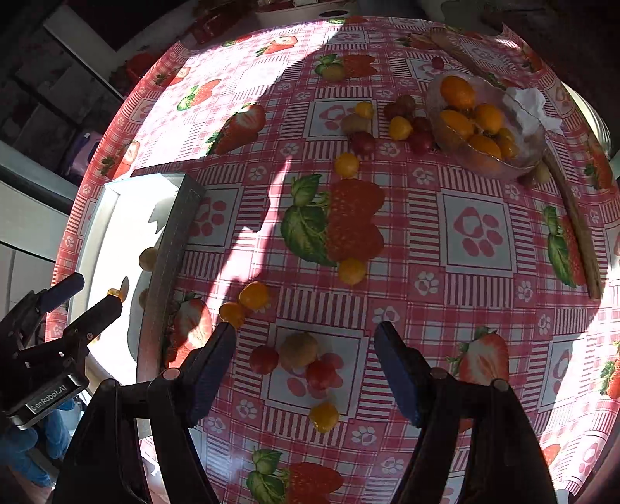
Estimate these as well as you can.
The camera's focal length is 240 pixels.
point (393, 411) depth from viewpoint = 14.1 centimetres
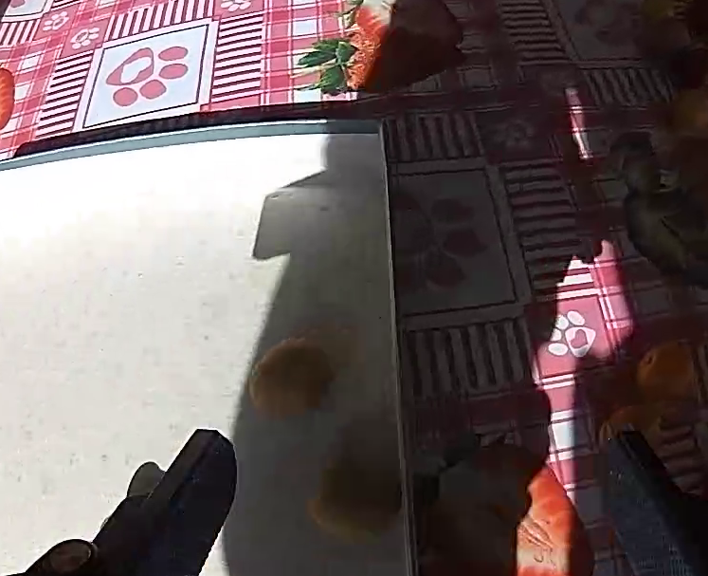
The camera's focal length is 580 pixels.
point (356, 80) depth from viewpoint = 25.9 centimetres
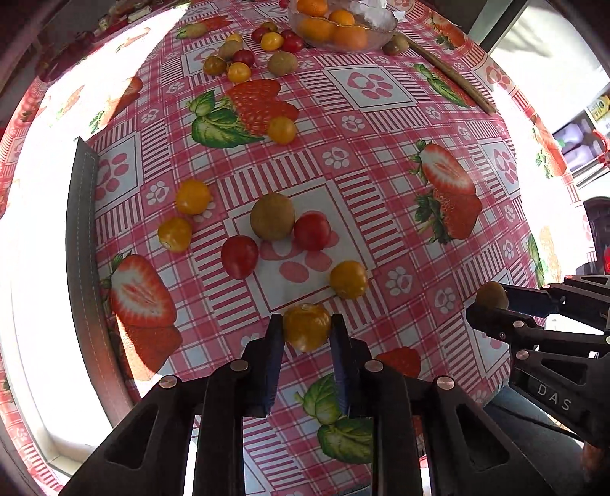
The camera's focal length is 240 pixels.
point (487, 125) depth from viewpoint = 18.4 centimetres
